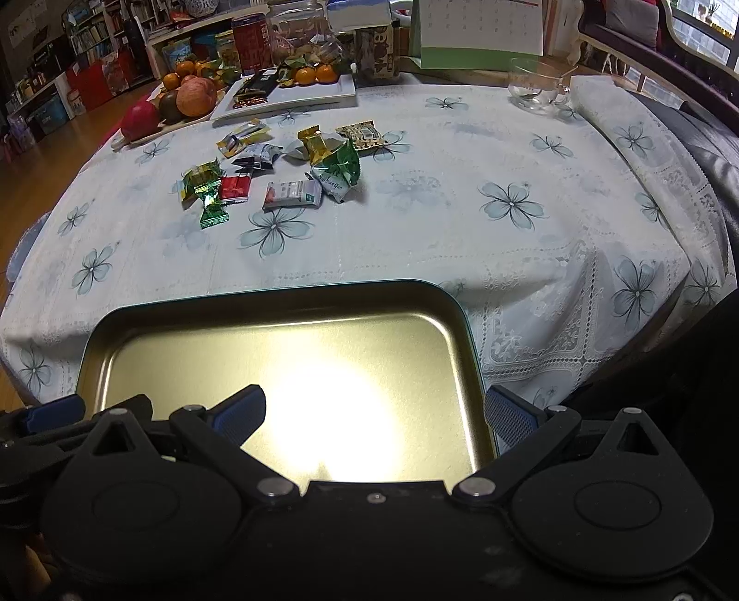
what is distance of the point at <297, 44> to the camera About 65 centimetres.
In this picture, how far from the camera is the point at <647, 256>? About 29 centimetres.
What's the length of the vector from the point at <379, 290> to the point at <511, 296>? About 12 centimetres.
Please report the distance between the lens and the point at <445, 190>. About 36 centimetres.
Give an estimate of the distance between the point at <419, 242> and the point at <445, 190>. About 9 centimetres.
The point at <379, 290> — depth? About 25 centimetres.
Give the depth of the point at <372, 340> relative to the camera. About 25 centimetres.
